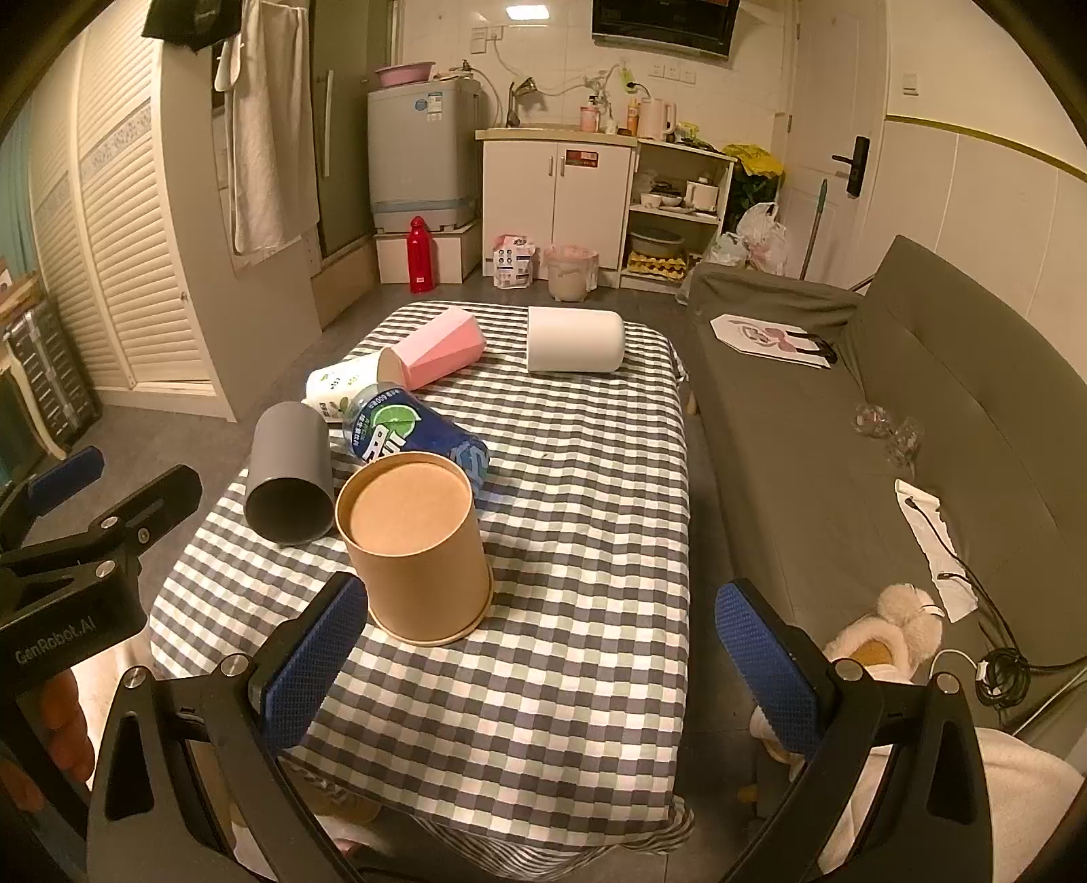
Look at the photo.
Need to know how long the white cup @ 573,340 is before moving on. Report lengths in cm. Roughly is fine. Approximately 10 cm.
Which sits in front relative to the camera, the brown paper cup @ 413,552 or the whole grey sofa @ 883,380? I'd say the brown paper cup.
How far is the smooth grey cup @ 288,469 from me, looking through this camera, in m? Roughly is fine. 0.24 m or so.
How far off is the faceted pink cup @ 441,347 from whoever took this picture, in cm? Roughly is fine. It's roughly 41 cm from the lens.
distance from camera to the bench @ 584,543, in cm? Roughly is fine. About 29 cm.
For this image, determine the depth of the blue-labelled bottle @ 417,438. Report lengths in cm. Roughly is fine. Close to 27 cm.
